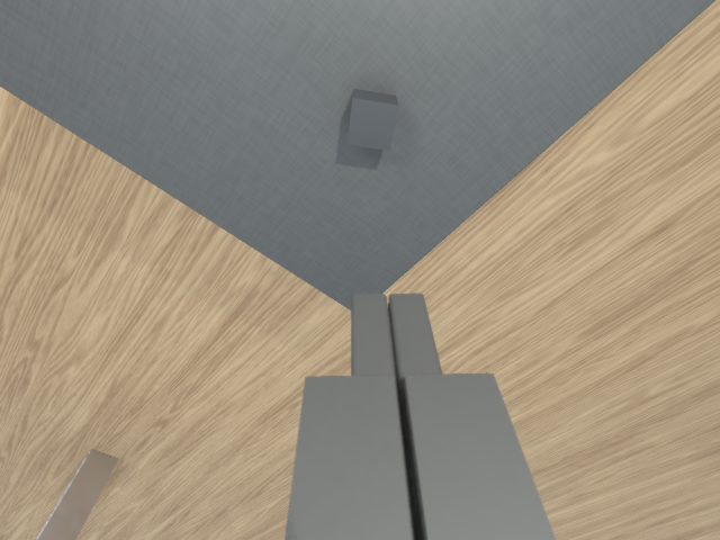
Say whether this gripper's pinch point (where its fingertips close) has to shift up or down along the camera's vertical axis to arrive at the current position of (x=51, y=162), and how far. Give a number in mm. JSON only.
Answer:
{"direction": "up", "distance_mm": 334}

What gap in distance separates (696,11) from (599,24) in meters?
0.083

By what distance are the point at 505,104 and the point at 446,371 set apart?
1.458 m

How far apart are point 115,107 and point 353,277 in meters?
0.320

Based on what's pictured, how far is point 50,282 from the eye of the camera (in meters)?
1.439

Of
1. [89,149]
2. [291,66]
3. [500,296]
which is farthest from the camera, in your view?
[500,296]

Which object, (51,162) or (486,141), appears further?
(51,162)

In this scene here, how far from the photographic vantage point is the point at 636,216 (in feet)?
4.101

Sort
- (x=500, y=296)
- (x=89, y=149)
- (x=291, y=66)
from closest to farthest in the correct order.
(x=291, y=66) < (x=89, y=149) < (x=500, y=296)

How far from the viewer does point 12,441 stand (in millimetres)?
2059

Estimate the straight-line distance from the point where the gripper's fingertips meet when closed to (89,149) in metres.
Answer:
1.347

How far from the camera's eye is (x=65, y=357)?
1672mm

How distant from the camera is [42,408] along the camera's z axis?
1.889 metres

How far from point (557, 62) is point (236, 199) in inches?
14.11

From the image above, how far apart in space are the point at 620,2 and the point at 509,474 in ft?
1.404

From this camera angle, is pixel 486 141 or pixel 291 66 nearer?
pixel 291 66

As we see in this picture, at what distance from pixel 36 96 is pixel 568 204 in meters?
1.291

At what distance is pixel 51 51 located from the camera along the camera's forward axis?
1.204ft

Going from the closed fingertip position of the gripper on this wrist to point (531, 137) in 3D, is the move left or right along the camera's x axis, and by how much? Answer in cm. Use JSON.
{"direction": "right", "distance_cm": 17.0}

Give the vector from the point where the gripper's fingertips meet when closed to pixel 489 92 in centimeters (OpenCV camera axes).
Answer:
(11.8, -18.5, 25.0)

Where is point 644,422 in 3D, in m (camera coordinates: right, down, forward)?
(1.376, 0.738, 1.887)

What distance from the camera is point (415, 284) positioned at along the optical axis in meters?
1.419

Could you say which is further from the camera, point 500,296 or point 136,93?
point 500,296

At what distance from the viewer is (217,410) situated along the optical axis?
1.875m

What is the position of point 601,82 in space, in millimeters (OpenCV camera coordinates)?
(233, -181, 376)

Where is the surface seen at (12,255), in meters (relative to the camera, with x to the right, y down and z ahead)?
(-1.222, -0.049, 1.371)

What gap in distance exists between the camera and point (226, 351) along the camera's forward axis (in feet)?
5.376
